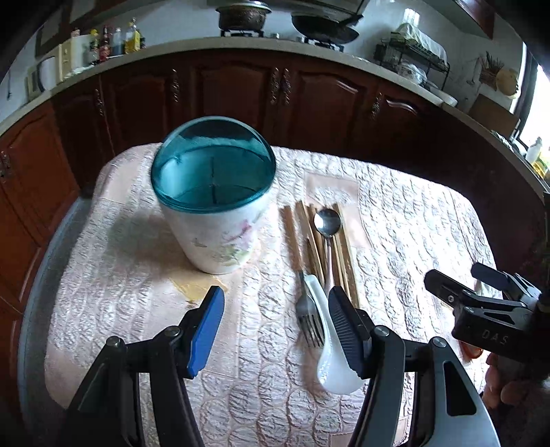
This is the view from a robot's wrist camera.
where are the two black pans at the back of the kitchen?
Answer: They're on the stove burners on the counter.
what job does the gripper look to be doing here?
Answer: It looks like it's handling kitchen utensils on a table, maybe to sort them or put them in a container.
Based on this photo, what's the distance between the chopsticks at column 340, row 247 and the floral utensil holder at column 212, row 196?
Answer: 187mm.
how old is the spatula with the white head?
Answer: Can't tell its age from a photo.
